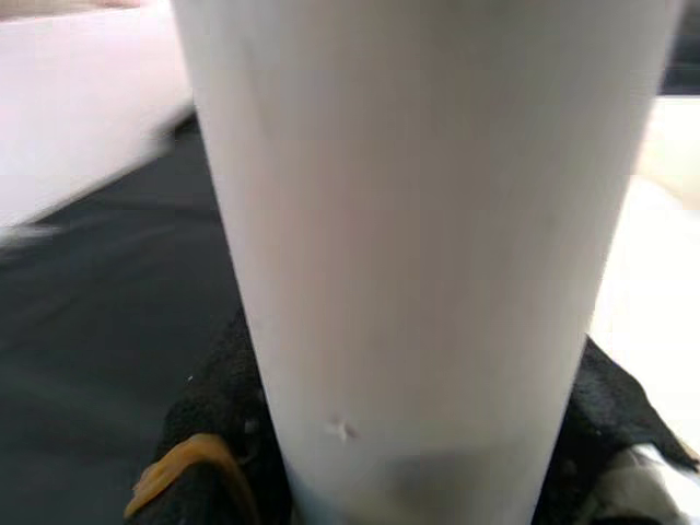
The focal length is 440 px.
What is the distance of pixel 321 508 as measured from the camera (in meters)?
0.060

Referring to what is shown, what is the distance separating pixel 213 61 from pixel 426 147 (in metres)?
0.023

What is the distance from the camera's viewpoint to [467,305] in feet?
0.161

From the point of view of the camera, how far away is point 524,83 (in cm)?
3.9

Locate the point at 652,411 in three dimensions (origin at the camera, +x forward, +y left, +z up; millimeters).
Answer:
(61, -43, -22)

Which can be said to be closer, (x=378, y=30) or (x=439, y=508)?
(x=378, y=30)

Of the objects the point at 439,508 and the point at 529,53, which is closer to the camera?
the point at 529,53

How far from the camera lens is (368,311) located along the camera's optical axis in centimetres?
5.0

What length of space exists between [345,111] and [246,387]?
0.041 metres

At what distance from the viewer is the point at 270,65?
0.133 ft

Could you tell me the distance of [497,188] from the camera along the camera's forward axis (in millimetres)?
43

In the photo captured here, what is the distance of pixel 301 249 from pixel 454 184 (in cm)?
1.8

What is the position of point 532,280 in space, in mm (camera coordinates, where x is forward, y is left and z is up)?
(49, -21, -3)

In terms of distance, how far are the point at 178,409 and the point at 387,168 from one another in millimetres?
44

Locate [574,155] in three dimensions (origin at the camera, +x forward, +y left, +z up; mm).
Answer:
(43, -22, 10)

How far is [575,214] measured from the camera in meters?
0.047

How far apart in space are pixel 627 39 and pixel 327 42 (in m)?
0.027

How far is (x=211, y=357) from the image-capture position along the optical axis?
0.065m

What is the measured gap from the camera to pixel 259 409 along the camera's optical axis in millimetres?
61
